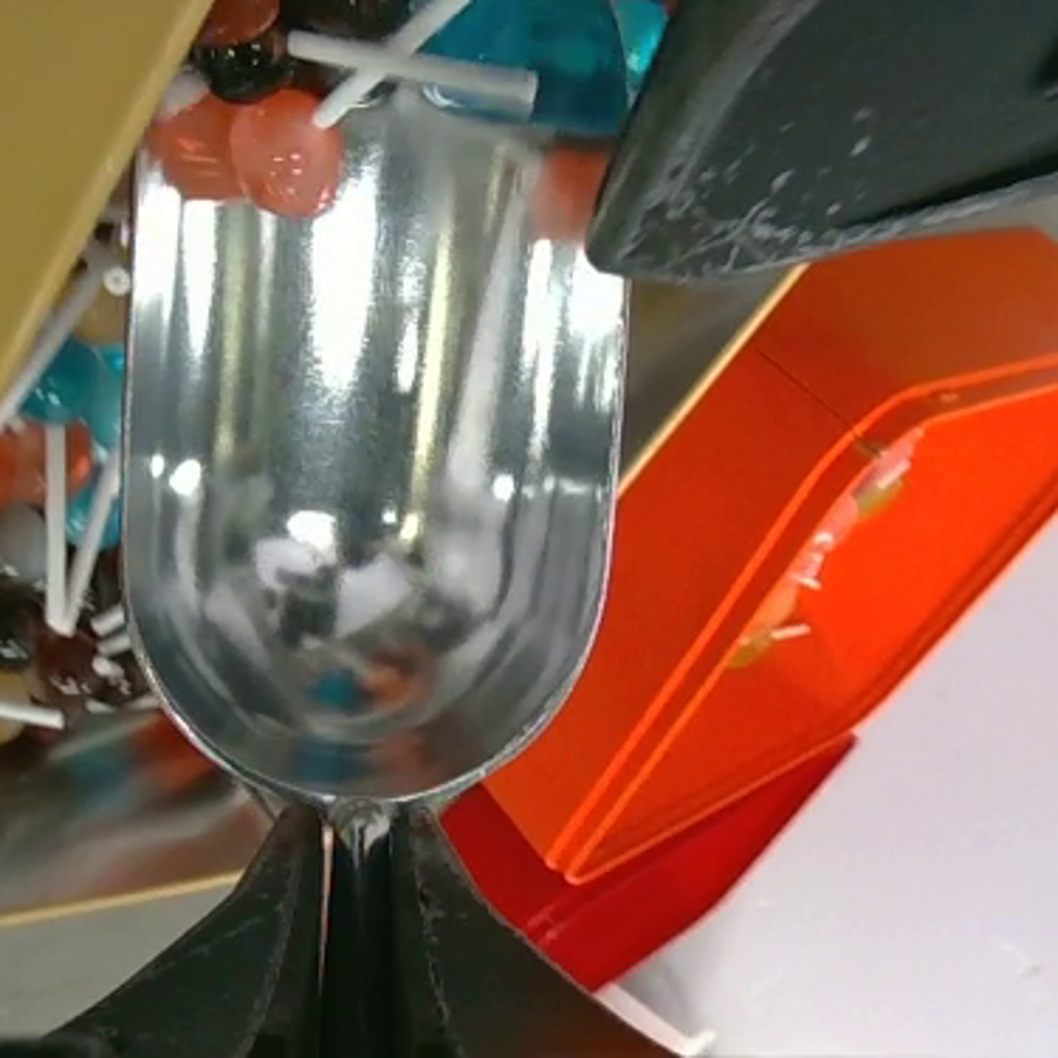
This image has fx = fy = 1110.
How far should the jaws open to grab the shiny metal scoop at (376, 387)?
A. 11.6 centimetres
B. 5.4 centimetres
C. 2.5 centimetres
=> B
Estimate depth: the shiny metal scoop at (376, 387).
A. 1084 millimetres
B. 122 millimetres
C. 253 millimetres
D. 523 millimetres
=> B
